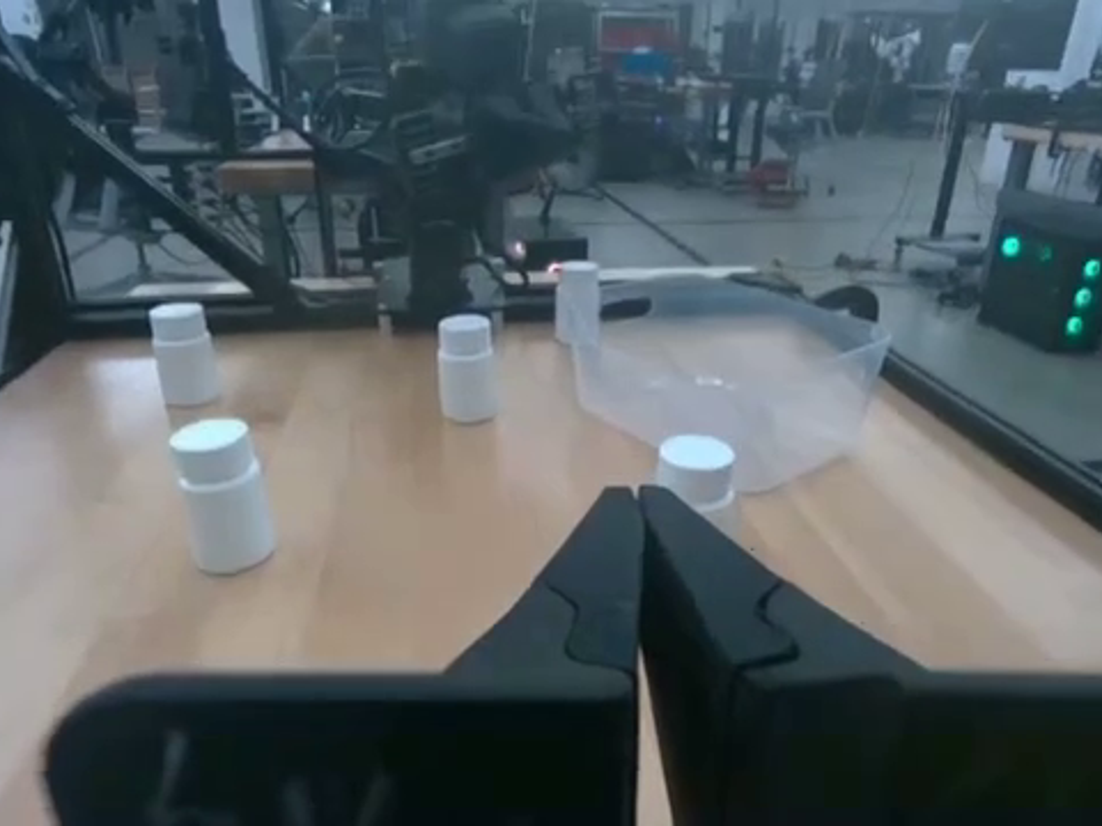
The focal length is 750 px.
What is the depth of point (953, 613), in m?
0.35
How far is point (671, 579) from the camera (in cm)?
8.0
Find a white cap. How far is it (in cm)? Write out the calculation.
Position in the image: (696, 457)
Edges: (657, 467), (730, 473)
Size in pixels = √((730 - 657)² + (473 - 467)²) = 73 px
Physical size ≈ 3.3 cm
Distance from the camera = focal length · physical size / size in pixels = 750 · 3.3 / 73 = 33.9 cm
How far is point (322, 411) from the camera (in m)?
0.54
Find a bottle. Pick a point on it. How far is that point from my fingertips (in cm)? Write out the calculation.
Where the fingertips would meet: at (637, 536), depth ≈ 10.9 cm
Bottle: at (467, 356), depth ≈ 51.1 cm
Ahead = object depth - fingertip depth = 51.1 - 10.9 = 40.2 cm
Right of the fingertips ≈ -7.7 cm
Down from the fingertips ≈ -5.5 cm
Total distance = √(ahead² + right² + down²) = √(40.2² + (-7.7)² + (-5.5)²) = 41.3 cm
